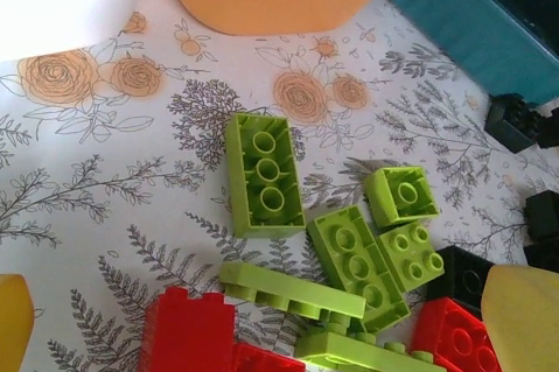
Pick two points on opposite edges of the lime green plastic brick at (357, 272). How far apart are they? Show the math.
Physical size ≈ 6.3 cm
Edge pixels: (329, 214), (385, 327)
Size in pixels = √((385 − 329)² + (327 − 214)²) = 126 px
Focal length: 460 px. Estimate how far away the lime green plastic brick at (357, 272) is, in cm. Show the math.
Depth = focal length × physical size / size in pixels = 460 × 6.3 / 126 = 23.0 cm
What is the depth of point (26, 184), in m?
0.21
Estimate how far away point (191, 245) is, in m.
0.22
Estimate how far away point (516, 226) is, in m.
0.32
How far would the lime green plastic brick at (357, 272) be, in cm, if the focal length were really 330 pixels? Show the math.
Depth = focal length × physical size / size in pixels = 330 × 6.3 / 126 = 16.5 cm
